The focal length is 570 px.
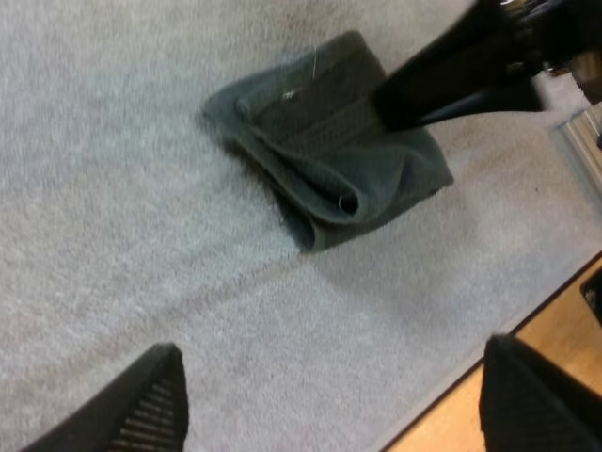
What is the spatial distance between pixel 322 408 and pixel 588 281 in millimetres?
297

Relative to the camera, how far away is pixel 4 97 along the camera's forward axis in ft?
1.111

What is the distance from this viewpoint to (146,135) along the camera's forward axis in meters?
0.372

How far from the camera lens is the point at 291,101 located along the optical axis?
42.8 cm

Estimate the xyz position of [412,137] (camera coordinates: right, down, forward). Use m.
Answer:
(0.080, -0.080, 0.463)

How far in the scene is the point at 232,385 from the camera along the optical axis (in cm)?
34.9

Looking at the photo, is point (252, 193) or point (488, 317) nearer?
point (252, 193)

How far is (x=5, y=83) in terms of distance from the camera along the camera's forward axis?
0.341m

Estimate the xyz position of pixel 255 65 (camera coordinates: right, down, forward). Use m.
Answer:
(-0.043, -0.127, 0.428)

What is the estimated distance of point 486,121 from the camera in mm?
526

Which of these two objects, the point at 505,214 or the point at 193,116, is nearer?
the point at 193,116

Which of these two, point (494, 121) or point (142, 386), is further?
point (494, 121)

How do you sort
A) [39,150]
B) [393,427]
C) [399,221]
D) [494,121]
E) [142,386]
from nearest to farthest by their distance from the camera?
[142,386] < [39,150] < [393,427] < [399,221] < [494,121]

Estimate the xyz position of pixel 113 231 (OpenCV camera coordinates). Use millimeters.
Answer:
(-119, -3, 344)

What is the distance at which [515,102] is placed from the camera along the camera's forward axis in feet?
0.859

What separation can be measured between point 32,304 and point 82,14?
0.633ft

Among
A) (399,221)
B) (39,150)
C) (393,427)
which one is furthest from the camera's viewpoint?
(399,221)

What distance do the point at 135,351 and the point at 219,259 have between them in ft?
0.251

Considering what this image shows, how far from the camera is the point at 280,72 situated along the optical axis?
0.435 metres

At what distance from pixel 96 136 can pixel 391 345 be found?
0.241 meters

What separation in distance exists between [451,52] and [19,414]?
0.277m

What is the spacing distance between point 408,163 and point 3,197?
0.923ft

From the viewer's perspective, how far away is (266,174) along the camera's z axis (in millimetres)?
404
